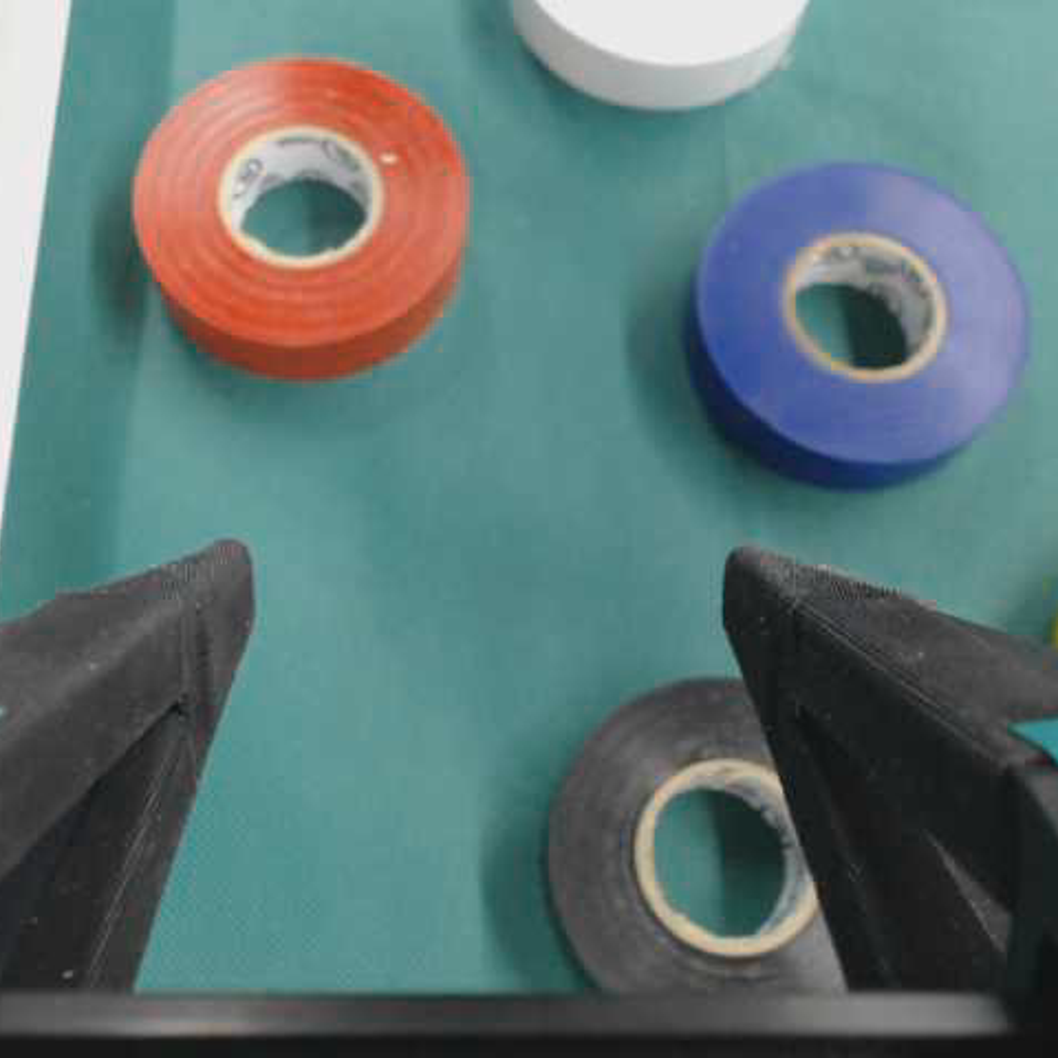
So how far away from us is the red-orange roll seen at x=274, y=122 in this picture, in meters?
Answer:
0.317 meters
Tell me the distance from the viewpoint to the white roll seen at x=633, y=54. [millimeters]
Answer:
328 millimeters
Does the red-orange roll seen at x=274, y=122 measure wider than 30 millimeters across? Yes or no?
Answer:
yes
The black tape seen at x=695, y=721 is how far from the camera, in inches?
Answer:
11.0 inches
